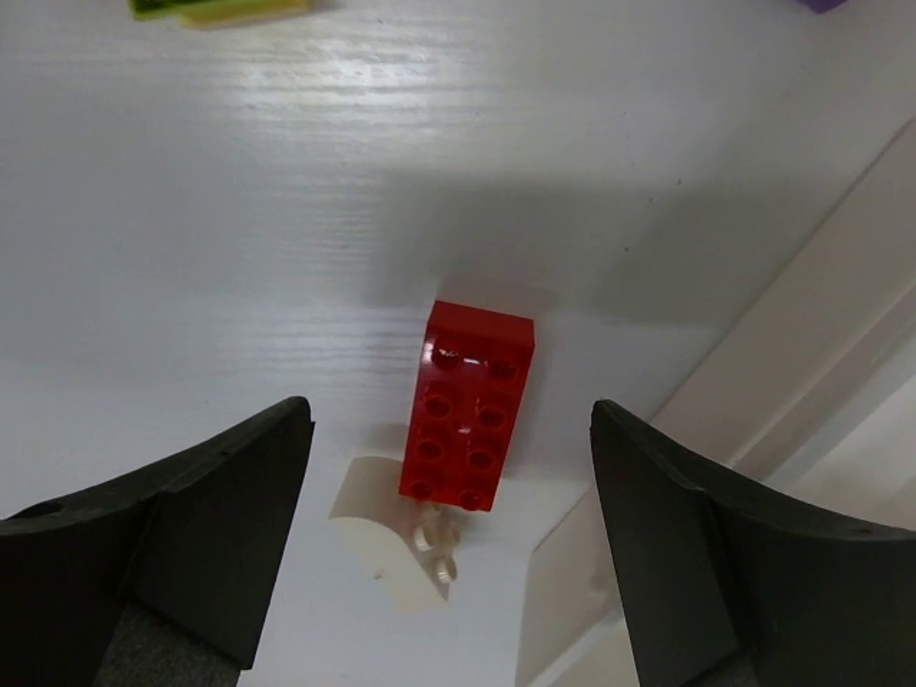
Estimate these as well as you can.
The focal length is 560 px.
Query: how wide the red eight-stud brick at pixel (471, 408) is? Roughly is fine.
Result: approximately 3 cm
Query: Distance of the red eight-stud brick at pixel (471, 408) from the lens? Roughly is fine.
Result: approximately 17 cm
Query: How long would the red eight-stud brick at pixel (471, 408) be if I held it up to a ruler? Roughly is fine.
Result: approximately 7 cm
